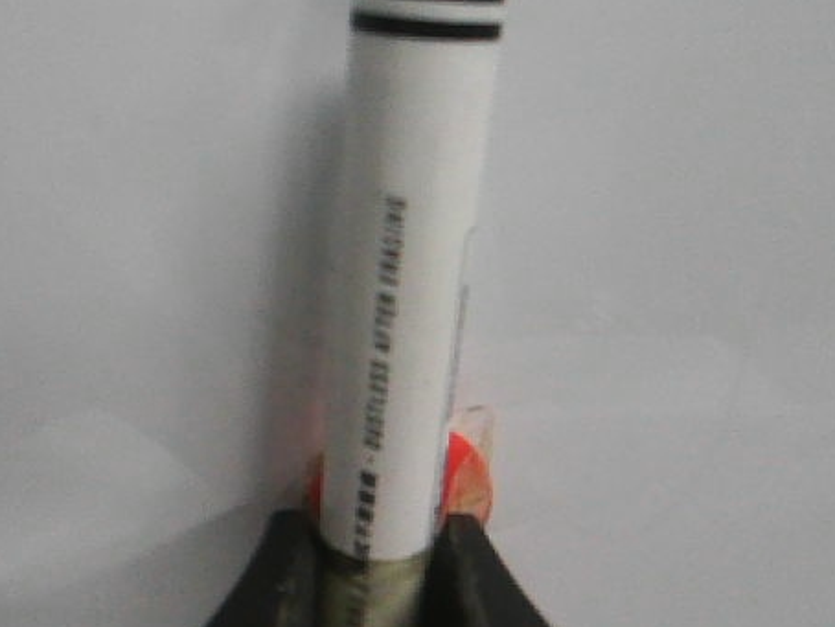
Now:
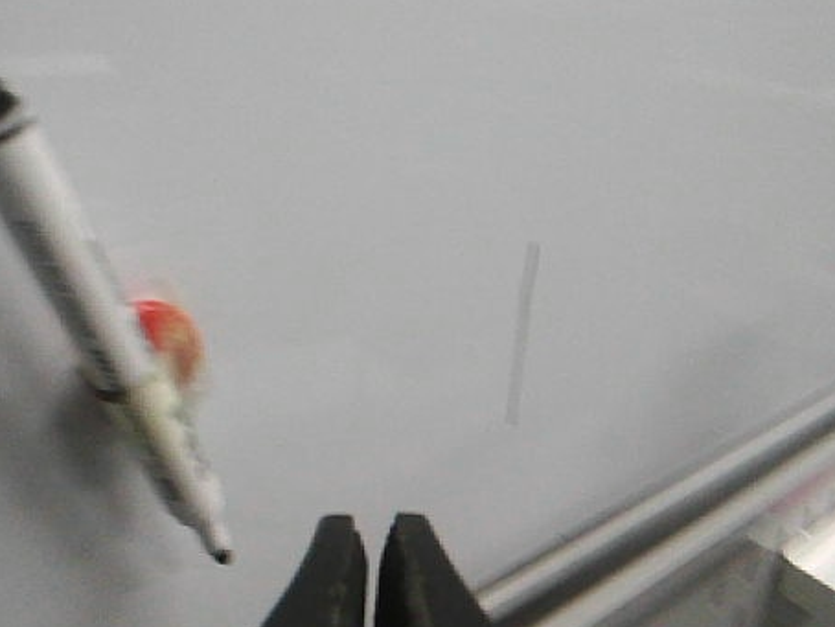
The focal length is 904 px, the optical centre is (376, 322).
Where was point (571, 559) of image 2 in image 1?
out of view
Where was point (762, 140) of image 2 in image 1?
out of view
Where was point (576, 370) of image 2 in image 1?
out of view
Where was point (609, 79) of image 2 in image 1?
out of view
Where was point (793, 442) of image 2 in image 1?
out of view
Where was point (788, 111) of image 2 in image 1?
out of view
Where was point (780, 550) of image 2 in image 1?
out of view
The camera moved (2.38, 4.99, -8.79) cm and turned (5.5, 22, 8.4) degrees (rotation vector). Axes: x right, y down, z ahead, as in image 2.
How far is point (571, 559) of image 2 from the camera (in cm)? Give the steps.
Match in image 1: out of view, so can't triangulate
Depth by eye: about 40.2 cm
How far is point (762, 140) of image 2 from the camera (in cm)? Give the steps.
Match in image 1: out of view, so can't triangulate
Depth by eye: about 40.9 cm
